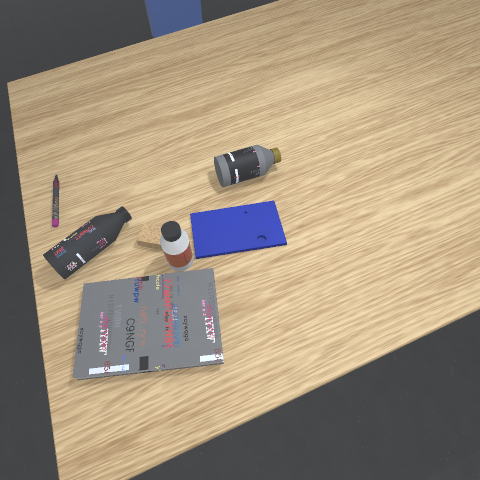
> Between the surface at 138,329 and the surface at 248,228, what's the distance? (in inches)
10.1 inches.
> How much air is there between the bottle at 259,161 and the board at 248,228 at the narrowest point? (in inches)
1.8 inches.
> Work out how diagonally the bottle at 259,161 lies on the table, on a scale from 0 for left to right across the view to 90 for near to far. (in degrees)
20 deg.
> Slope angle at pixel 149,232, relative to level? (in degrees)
0 deg.
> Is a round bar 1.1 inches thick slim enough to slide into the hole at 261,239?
No.
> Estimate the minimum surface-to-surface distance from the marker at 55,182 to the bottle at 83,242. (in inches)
2.7 inches.
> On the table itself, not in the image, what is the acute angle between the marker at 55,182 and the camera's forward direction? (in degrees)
16 deg.
